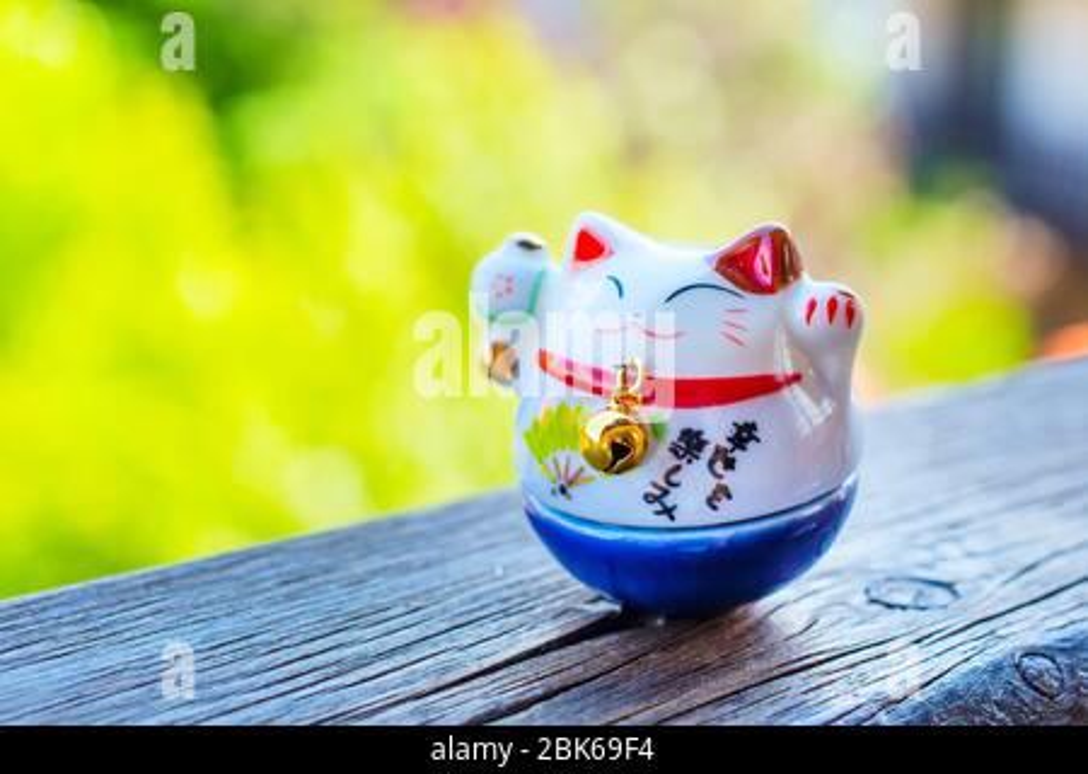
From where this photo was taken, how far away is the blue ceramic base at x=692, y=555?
30.8 centimetres
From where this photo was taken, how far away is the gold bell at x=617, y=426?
30.2 centimetres
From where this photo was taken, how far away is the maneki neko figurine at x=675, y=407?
30.4 centimetres
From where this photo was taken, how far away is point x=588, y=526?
31.3 centimetres
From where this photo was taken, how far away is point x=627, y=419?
30.3 centimetres
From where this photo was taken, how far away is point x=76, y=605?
32.9 centimetres
